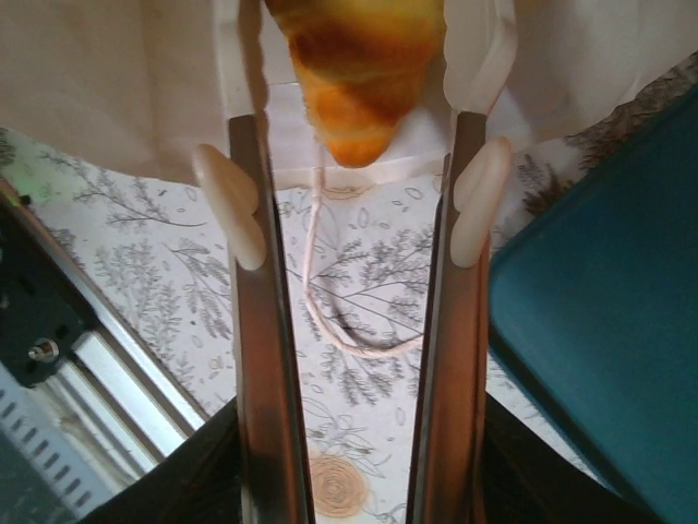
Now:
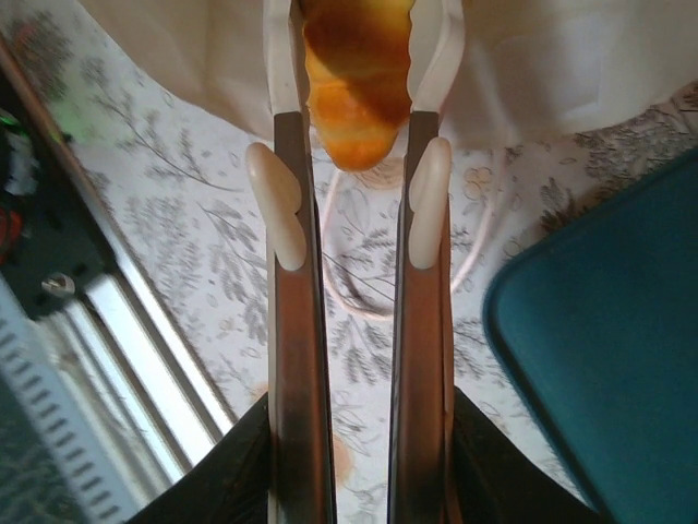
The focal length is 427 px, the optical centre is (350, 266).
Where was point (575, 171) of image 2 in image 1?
[554, 144]
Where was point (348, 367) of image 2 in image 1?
[346, 390]
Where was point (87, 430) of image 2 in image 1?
[104, 488]
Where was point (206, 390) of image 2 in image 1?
hidden
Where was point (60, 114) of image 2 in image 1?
[13, 176]
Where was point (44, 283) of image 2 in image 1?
[31, 352]
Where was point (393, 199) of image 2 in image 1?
[360, 208]
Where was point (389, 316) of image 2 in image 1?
[378, 331]
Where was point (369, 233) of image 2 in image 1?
[341, 247]
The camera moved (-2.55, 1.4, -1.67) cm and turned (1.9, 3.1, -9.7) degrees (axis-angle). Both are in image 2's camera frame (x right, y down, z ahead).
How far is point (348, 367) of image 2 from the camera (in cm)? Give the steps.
Same point in image 1: (346, 390)
Lens distortion: small
Corrected for the turn = (346, 390) rotated by (-1.9, -3.1, 9.7) degrees = (300, 401)
Disparity in x = 300 - 348 = -48 px
Pixels from centre = 300 - 350 = -50 px
Depth = (focal length * move right - pixels from centre * move ahead) / disparity = (427 * (-2.55) - (-50) * (-1.67)) / (-48) = (-1088.85 - 83.5) / (-48) = -1172.35 / (-48) = 24.4 cm
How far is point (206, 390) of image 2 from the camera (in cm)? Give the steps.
Same point in image 1: hidden, so can't triangulate
Estimated depth ≈ 25.8 cm
